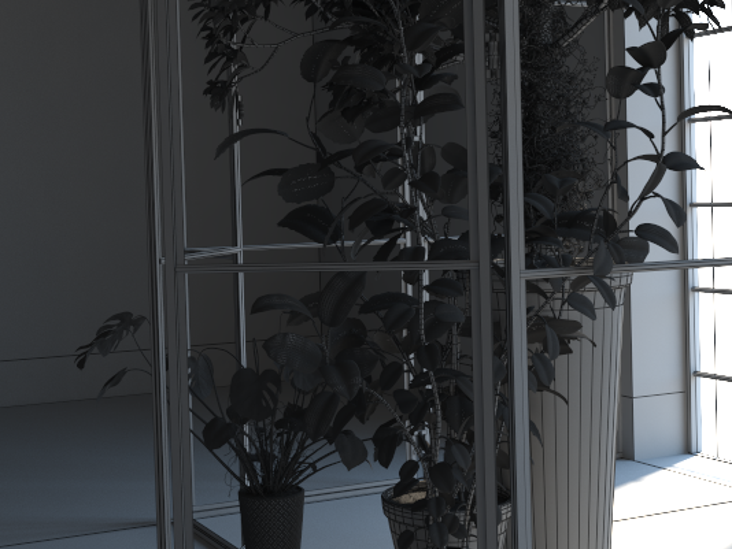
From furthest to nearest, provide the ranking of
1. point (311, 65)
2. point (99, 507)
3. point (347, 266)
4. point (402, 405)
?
point (99, 507), point (311, 65), point (402, 405), point (347, 266)

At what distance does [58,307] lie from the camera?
27.1ft

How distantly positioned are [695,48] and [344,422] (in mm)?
3571

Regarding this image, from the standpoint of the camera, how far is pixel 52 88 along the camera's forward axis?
817cm

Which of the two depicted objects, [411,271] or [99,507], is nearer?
[411,271]

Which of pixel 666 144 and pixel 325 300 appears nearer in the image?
pixel 325 300

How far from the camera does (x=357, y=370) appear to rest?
2.97 m

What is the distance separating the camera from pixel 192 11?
8.62 m

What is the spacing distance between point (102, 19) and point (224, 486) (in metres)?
3.98

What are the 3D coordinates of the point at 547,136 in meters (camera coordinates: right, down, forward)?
(0.60, -0.46, 4.06)

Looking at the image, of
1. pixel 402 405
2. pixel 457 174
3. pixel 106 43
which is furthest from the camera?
pixel 106 43

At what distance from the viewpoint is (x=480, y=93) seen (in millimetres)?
2886

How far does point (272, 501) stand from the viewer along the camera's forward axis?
3.91 metres

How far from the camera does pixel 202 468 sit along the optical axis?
610 cm

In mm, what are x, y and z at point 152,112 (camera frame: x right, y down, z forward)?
(-624, -473, 3512)

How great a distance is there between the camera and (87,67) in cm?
828

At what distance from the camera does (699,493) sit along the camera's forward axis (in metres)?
5.45

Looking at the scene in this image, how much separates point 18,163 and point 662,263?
19.3ft

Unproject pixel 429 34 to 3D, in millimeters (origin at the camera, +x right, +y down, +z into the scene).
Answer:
(154, -583, 2953)

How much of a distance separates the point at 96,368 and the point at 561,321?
568 cm

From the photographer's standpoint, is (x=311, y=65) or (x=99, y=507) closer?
(x=311, y=65)

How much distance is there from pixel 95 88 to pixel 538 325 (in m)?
5.34

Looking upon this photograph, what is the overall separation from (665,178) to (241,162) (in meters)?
3.63
